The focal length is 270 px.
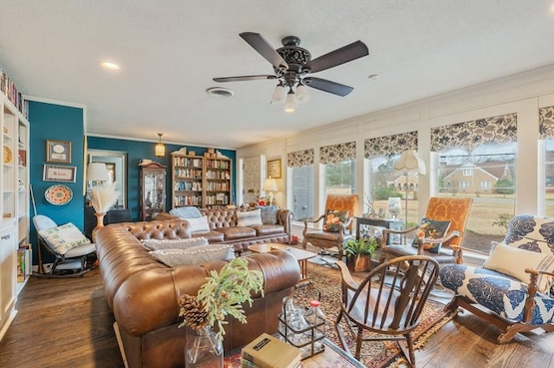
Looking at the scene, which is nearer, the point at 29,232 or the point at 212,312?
the point at 212,312

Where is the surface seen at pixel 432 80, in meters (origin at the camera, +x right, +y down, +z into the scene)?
(1.86, -1.23, 3.12)

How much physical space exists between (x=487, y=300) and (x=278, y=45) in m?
2.78

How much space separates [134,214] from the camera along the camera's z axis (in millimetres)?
6784

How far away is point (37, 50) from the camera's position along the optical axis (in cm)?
257

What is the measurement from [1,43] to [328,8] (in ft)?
9.16

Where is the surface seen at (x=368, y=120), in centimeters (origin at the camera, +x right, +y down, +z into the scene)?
(161, -111, 458)

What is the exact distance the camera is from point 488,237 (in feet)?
10.9

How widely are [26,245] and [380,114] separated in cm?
533

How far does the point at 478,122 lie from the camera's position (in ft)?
10.8

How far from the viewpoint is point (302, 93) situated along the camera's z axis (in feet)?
7.57

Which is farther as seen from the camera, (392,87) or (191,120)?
(191,120)

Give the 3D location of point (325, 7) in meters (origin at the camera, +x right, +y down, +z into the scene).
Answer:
(0.35, -1.23, 1.88)

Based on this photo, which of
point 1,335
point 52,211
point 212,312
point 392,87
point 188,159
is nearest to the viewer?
point 212,312

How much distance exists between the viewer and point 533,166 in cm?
286

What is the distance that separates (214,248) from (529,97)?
371cm

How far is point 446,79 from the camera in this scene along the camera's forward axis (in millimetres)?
3081

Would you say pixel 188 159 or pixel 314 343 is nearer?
pixel 314 343

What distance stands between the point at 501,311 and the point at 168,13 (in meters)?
3.40

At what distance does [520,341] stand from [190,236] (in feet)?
12.5

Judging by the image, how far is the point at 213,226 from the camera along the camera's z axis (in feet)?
16.5

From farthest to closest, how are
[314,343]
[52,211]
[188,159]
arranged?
[188,159], [52,211], [314,343]

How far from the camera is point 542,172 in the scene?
2.84 meters
